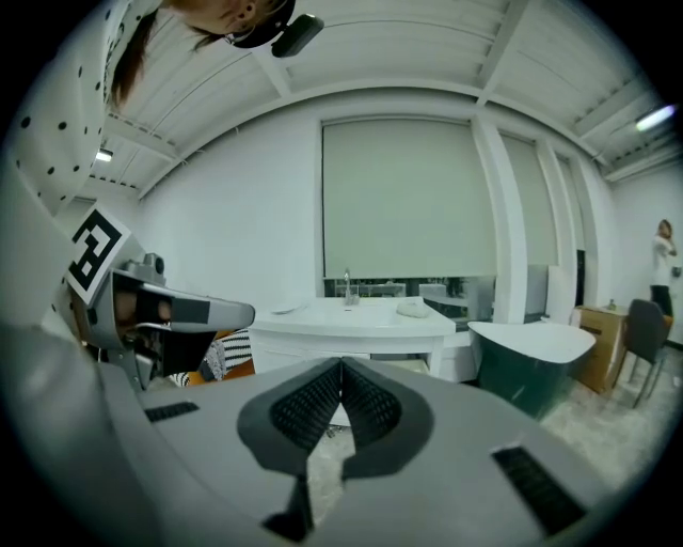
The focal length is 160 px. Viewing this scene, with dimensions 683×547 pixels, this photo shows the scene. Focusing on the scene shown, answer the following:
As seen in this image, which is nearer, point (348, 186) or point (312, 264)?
point (312, 264)

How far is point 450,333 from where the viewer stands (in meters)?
0.578

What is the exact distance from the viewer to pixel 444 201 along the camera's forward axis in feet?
3.842

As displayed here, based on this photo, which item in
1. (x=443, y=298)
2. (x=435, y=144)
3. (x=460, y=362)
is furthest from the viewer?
(x=443, y=298)

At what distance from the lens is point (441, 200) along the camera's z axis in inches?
46.25

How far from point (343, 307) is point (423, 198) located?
3.588 feet

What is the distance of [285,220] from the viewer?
1186mm

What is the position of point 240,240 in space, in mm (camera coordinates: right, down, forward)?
(-915, -289, 1255)

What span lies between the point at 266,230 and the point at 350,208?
0.718 m

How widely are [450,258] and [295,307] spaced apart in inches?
49.74

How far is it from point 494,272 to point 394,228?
39.76 inches

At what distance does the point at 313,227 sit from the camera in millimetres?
1160

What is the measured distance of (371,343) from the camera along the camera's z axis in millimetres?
663

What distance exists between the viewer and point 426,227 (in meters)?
1.208

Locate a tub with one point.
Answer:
(528,354)

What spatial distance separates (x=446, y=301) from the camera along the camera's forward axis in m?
1.770

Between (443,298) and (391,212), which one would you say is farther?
(443,298)

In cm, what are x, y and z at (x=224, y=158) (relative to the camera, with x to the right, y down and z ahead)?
(-130.6, -125.2, 128.2)
